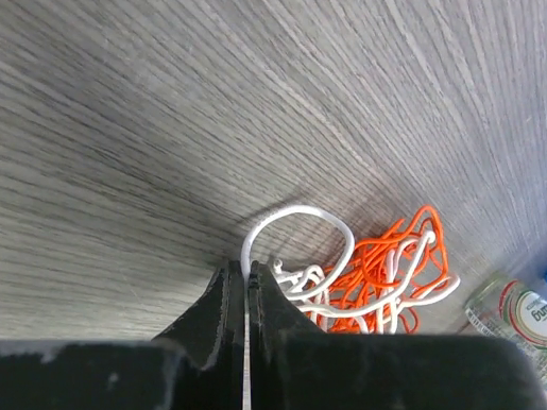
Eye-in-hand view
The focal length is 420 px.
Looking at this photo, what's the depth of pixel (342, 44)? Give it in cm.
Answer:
11.9 centimetres.
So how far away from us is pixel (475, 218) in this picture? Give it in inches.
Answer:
10.9 inches.
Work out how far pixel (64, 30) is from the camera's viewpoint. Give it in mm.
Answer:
76 millimetres.
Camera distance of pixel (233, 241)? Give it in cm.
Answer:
14.3 centimetres.
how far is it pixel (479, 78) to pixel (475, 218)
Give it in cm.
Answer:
13.0 centimetres.
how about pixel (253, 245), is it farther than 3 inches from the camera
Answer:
Yes.
